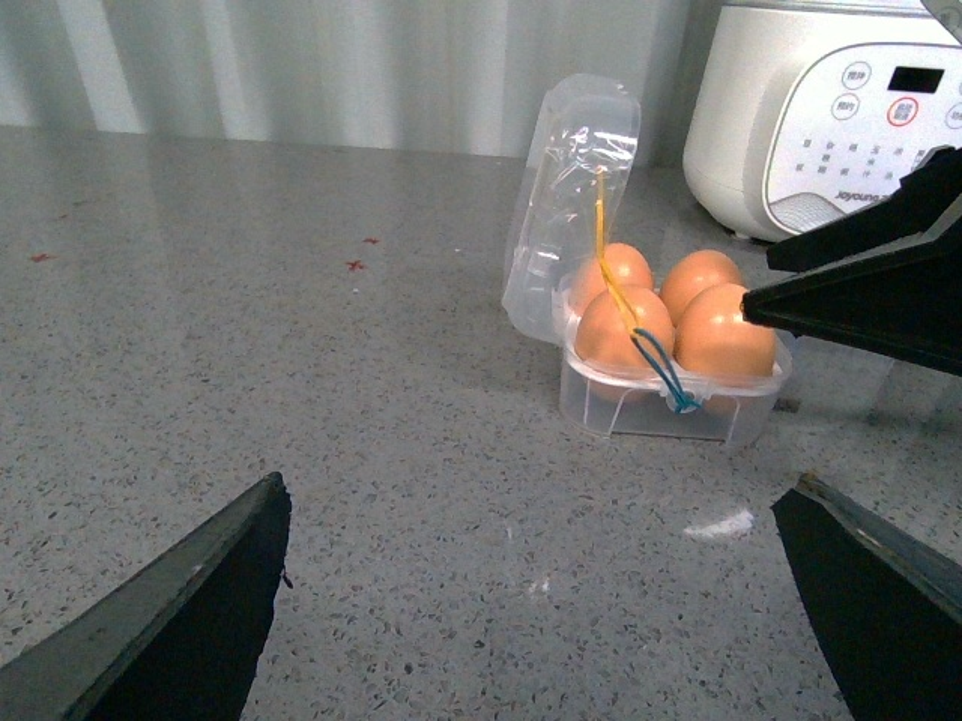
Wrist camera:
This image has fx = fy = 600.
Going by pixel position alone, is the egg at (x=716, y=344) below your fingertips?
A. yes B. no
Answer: B. no
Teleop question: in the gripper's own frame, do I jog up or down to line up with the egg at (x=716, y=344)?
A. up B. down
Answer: B. down
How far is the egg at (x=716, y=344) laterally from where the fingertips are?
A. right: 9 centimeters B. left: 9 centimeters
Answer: A. right: 9 centimeters
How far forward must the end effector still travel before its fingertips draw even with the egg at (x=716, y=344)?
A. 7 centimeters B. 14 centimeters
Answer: B. 14 centimeters
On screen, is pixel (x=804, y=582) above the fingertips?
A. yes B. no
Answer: B. no
